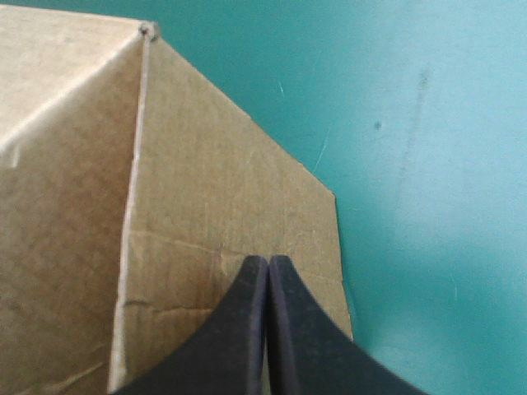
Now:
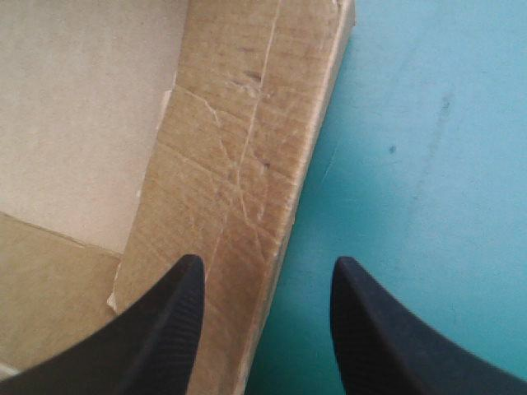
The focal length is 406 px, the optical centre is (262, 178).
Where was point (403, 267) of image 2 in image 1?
[397, 237]
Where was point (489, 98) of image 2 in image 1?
[464, 68]
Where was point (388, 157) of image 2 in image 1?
[374, 134]
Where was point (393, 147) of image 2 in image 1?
[378, 124]
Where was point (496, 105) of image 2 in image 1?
[472, 74]
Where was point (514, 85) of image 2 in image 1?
[487, 53]
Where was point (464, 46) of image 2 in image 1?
[435, 28]
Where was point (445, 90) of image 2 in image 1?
[422, 67]
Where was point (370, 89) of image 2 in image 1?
[354, 77]
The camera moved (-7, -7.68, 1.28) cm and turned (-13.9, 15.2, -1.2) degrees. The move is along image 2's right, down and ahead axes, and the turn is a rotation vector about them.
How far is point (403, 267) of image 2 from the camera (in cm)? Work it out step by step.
In image 1: (397, 237)
Lens distortion: small
Without the rotation = (397, 237) rotated by (13.9, -15.2, 1.2) degrees = (284, 139)
Parallax in y = 139 − 267 = -128 px
Pixels from centre = 139 − 178 = -39 px
Depth = (focal length × move down − pixels from centre × move ahead) / parallax = (406 × (-7.68) − (-39) × 1.28) / (-128) = (-3118.08 − (-49.92)) / (-128) = -3068.16 / (-128) = 24.0 cm
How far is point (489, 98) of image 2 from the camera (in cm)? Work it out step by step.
In image 1: (464, 68)
Lens distortion: small
Without the rotation = (464, 68) rotated by (13.9, -15.2, 1.2) degrees = (358, -28)
Parallax in x = 358 − 489 = -131 px
Pixels from centre = 358 − 262 = 96 px
Depth = (focal length × move right − pixels from centre × move ahead) / parallax = (406 × (-7) − 96 × 1.28) / (-131) = (-2842 − 122.88) / (-131) = -2964.88 / (-131) = 22.6 cm
